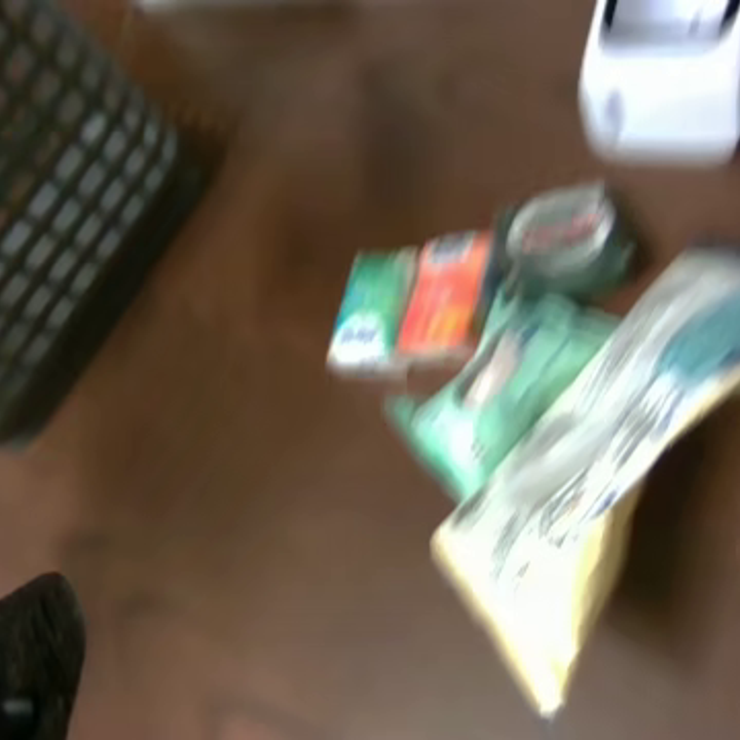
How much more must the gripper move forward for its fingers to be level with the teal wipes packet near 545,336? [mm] 256
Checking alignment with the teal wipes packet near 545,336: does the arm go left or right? right
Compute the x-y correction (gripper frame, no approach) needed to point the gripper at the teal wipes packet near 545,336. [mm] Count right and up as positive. 75, -60
